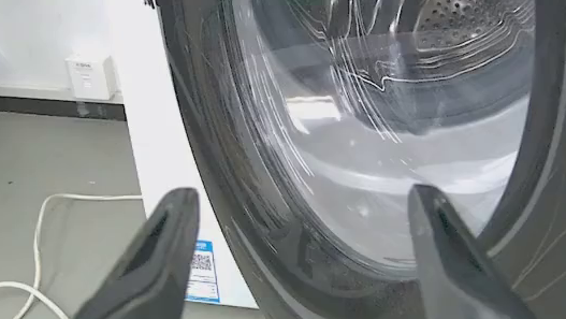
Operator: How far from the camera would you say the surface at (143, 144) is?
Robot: Close to 58.8 centimeters.
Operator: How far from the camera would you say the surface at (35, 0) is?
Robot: Close to 114.9 centimeters.
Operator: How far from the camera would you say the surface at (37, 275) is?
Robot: Close to 80.9 centimeters.
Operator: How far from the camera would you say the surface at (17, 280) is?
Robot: Close to 80.6 centimeters.
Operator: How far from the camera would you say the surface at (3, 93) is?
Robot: Close to 127.9 centimeters.
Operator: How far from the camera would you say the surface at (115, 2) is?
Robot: Close to 50.5 centimeters.
